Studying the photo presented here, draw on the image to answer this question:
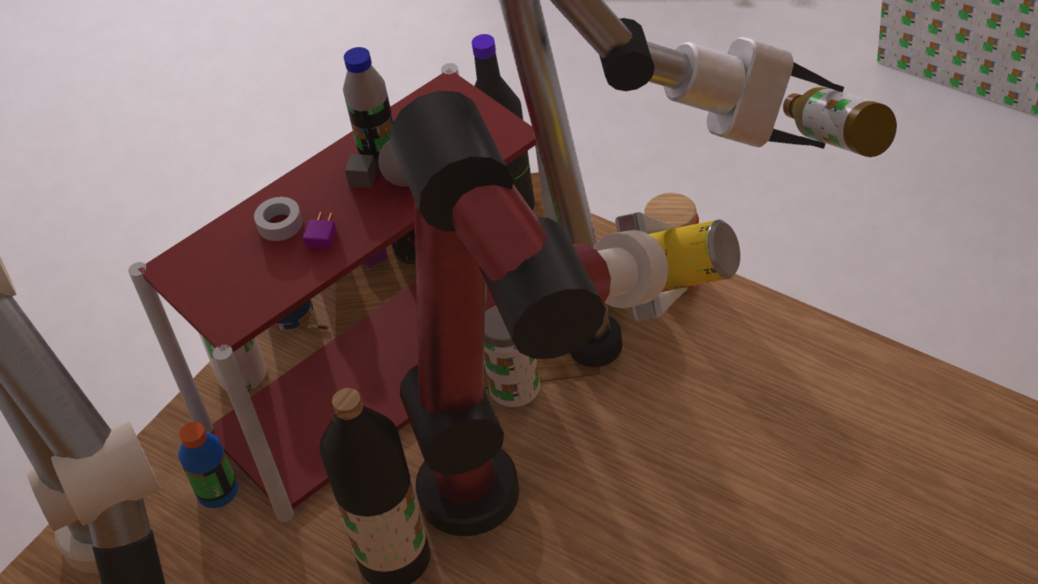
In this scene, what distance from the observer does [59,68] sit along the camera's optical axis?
3879 millimetres

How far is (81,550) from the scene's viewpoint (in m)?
1.90

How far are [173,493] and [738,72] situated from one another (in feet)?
2.88

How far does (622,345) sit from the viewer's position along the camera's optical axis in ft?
6.77

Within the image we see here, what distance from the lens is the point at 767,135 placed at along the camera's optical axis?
176.2 centimetres

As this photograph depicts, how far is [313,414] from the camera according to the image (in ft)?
6.67

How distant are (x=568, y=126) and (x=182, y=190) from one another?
1953mm

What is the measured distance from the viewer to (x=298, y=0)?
3961 mm

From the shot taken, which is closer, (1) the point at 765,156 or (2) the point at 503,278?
(2) the point at 503,278

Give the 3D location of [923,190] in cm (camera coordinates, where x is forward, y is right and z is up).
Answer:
(330.7, 84.7, 21.3)

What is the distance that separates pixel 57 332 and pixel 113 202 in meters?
0.38

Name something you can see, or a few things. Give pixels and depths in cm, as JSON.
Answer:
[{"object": "block", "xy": [361, 170], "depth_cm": 183.5}]

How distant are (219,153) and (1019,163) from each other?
1.76m

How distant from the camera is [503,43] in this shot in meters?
3.77

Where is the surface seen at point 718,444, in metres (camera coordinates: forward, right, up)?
(1.952, 0.247, -0.188)

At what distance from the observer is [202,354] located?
10.541 feet

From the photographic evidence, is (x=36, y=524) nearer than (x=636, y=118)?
Yes
